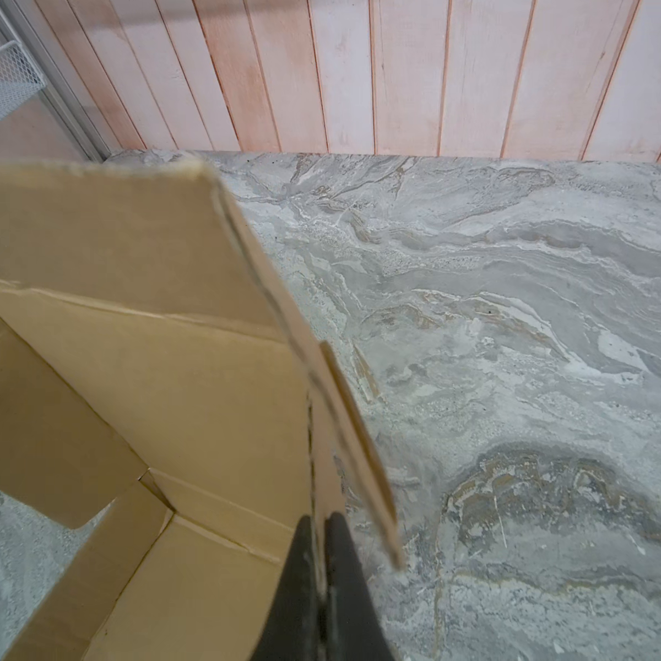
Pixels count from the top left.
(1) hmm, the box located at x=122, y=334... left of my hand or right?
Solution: Left
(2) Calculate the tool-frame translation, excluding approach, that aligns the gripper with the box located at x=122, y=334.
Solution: Left by 7 centimeters; up by 3 centimeters
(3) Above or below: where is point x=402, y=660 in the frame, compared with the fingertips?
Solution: Below
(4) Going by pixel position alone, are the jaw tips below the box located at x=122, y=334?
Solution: Yes
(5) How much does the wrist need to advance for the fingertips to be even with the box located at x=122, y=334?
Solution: 4 centimeters
